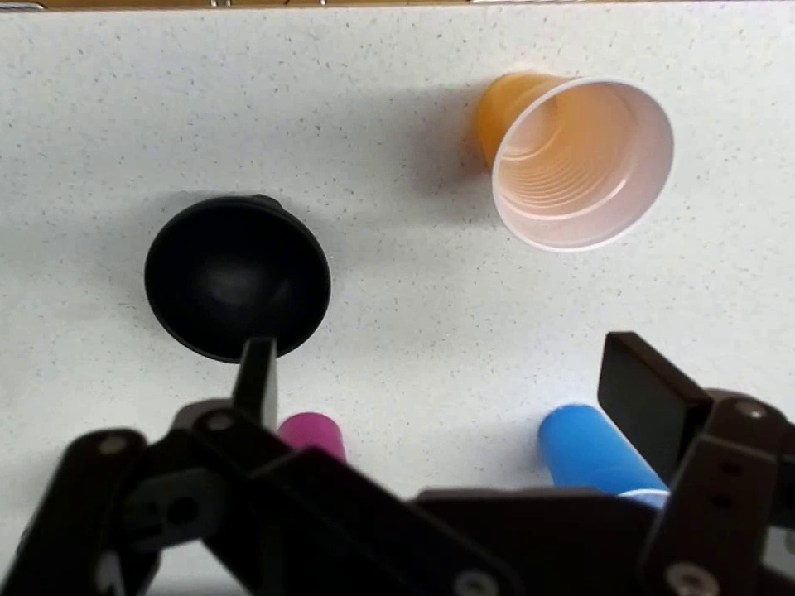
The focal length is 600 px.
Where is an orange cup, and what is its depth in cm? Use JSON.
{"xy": [575, 133], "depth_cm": 38.0}
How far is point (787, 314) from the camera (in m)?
0.482
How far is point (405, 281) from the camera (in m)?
0.466
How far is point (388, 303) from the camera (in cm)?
47.6
